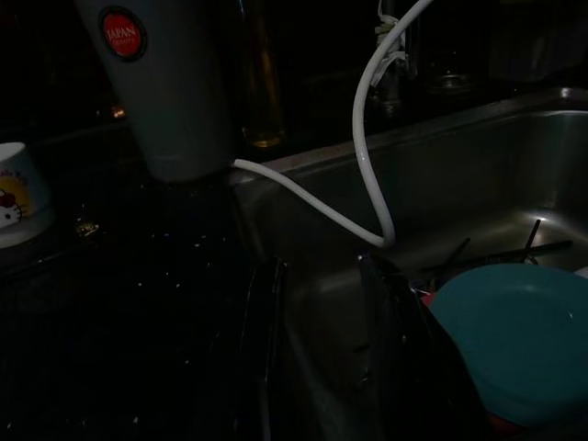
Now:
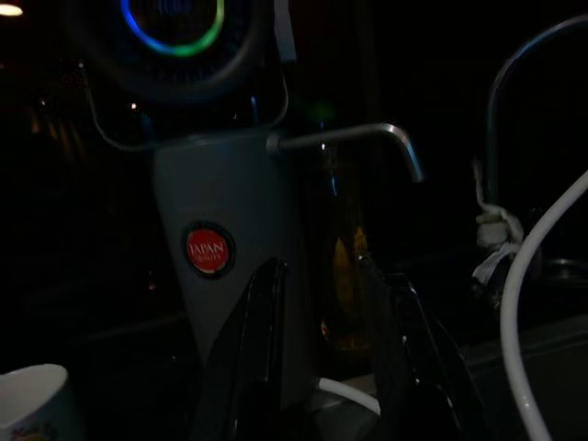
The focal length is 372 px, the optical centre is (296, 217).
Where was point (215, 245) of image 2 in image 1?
[128, 29]
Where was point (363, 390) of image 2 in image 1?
[273, 169]
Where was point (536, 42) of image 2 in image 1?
out of view
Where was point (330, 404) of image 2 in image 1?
[246, 180]
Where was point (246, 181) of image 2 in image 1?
out of view
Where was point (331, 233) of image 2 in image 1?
[239, 35]
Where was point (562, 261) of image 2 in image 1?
[450, 76]
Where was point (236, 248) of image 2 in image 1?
[147, 32]
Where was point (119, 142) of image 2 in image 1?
out of view
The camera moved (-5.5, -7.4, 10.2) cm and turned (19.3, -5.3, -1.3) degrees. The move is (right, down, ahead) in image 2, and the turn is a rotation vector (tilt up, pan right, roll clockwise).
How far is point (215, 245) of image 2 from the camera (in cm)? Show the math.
Match in image 1: (128, 29)
Lens distortion: small
With the camera's turn undone = (128, 29) rotated by (-19.3, 5.3, 1.3) degrees = (185, 169)
Shift in y = 169 - 245 = -76 px
Pixels from centre = 169 - 217 = -48 px
Depth = (focal length * move down - pixels from centre * move ahead) / shift = (372 * (-7.4) - (-48) * 10.2) / (-76) = (-2752.8 - (-489.6)) / (-76) = -2263.2 / (-76) = 29.8 cm
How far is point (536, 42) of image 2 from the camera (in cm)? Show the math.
Match in image 1: out of view, so can't triangulate
Depth: about 36.6 cm
